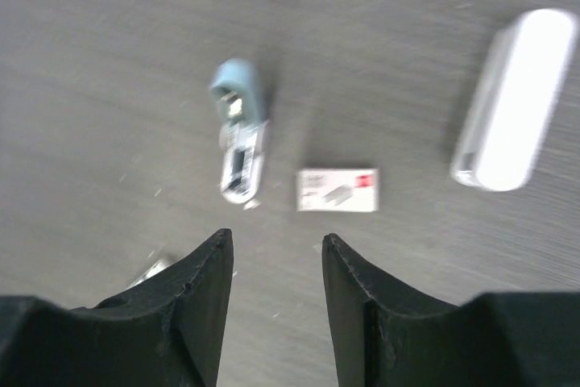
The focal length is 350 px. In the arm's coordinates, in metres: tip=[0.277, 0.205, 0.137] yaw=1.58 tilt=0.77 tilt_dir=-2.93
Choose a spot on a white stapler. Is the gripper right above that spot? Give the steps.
White stapler: at (514, 97)
Going straight down, the gripper lands at: (308, 204)
Offset right in the image ≈ 0.120 m
Offset up in the image ≈ 0.068 m
Image right, in the arm's axes = (cos(yaw), sin(yaw)) = (cos(1.58), sin(1.58)) = (-0.009, 1.000)
Image up, in the arm's axes = (-sin(yaw), cos(yaw)) = (-1.000, -0.009)
Move = offset right × image right + offset up × image up = 0.120 × (-0.009, 1.000) + 0.068 × (-1.000, -0.009) = (-0.069, 0.119) m
Goal = tip + move = (0.277, 0.205) + (-0.069, 0.119) = (0.208, 0.324) m
Length of the move = √((-0.069)² + 0.119²) = 0.138 m
Lined up (within 0.02 m)? 0.138 ≥ 0.02, so no
